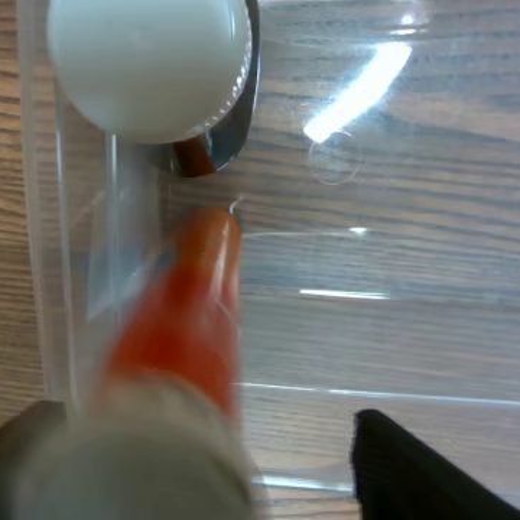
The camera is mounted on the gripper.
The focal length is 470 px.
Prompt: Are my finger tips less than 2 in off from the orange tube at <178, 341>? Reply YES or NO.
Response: YES

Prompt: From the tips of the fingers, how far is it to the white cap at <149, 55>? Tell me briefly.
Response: The white cap at <149, 55> lies roughly 70 mm from the fingertips.

